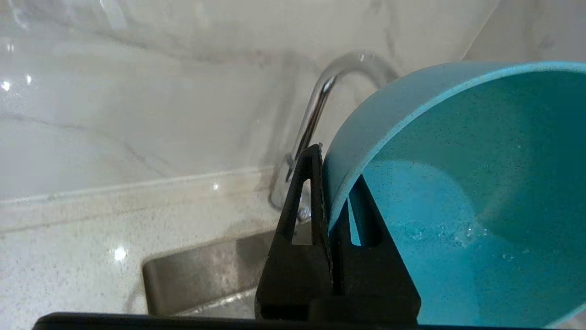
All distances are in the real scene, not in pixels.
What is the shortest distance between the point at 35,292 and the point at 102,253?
0.084 metres

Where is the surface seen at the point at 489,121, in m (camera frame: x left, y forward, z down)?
(-0.094, 0.144, -0.022)

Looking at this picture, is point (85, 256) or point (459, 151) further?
point (85, 256)

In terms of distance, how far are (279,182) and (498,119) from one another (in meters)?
0.491

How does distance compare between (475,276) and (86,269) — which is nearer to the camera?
(475,276)

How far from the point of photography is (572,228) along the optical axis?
0.142 m

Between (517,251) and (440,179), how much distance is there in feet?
0.171

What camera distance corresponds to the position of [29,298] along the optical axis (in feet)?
1.269

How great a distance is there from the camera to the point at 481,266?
0.533ft

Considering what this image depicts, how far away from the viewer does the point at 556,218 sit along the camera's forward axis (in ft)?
0.479

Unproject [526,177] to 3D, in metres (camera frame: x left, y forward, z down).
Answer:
(-0.120, 0.153, 0.005)

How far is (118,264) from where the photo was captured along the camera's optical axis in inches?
17.40

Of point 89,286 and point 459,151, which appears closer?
point 459,151

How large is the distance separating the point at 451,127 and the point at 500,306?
0.091 meters

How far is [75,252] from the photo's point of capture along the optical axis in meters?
0.437

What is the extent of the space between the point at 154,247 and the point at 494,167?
470mm

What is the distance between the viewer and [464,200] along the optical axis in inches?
6.77

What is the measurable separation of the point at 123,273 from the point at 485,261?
459 mm

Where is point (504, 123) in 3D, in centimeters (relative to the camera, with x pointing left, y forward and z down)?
(-10.1, 14.3, -2.1)

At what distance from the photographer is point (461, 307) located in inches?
6.04

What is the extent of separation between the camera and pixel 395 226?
175 millimetres
